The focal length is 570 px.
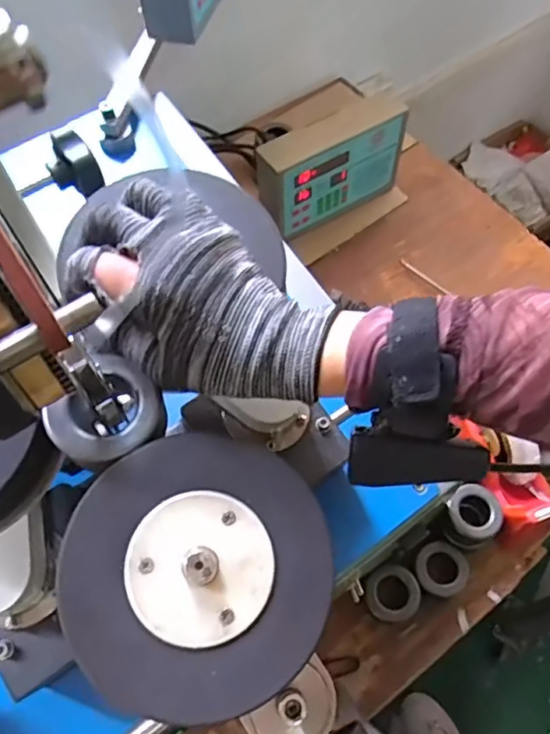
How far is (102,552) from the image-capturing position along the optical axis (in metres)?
0.27

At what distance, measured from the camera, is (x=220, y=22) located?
1.01 meters

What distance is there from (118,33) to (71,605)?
0.87 meters

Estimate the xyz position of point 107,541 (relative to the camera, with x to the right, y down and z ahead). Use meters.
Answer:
(-0.081, 0.084, 0.276)

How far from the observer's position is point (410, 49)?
4.254ft

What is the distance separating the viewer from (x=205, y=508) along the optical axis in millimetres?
286

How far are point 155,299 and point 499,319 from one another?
6.16 inches

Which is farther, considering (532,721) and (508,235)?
(532,721)

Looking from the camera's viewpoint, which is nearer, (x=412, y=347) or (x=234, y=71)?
(x=412, y=347)

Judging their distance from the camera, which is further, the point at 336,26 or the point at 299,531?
the point at 336,26

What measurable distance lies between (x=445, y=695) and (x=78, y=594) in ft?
3.67

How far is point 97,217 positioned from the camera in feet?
0.92

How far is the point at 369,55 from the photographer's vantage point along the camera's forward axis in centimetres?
125.3

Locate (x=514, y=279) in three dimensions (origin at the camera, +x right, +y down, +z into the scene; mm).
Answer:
(362, -132, 862)

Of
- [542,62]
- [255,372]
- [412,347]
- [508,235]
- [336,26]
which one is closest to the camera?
[412,347]

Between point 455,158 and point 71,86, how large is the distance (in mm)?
1078

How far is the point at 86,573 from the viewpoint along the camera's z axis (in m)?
0.27

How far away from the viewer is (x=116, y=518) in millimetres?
281

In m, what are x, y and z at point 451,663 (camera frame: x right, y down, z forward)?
(0.350, 0.588, 1.133)

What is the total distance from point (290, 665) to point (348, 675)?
1.346 ft

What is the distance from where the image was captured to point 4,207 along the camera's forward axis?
45.0cm

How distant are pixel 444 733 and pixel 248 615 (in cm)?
103.8

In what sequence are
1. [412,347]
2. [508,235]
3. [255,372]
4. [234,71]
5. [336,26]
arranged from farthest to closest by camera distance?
[336,26] > [234,71] > [508,235] > [255,372] > [412,347]
